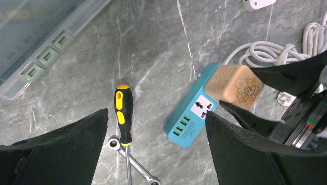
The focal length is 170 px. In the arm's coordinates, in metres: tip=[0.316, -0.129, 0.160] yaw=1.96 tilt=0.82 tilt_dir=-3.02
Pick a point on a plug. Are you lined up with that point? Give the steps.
Plug: pixel (234, 87)
Spot straight below the gripper: (136, 94)
Gap right in the picture ≈ 0.123 m
Gap up in the picture ≈ 0.019 m
Picture right, in the arm's axes = (cos(yaw), sin(yaw)) = (cos(1.96), sin(1.96)) = (-0.379, 0.925)
Picture up, in the arm's axes = (-sin(yaw), cos(yaw)) = (-0.925, -0.379)
Move = gap right * picture right + gap up * picture up = 0.123 * (-0.379, 0.925) + 0.019 * (-0.925, -0.379) = (-0.064, 0.107) m
Goal = tip + move = (0.316, -0.129) + (-0.064, 0.107) = (0.252, -0.022) m
Distance to move = sqrt((-0.064)^2 + 0.107^2) = 0.125 m
Lined up (within 0.02 m)? 0.125 >= 0.02, so no
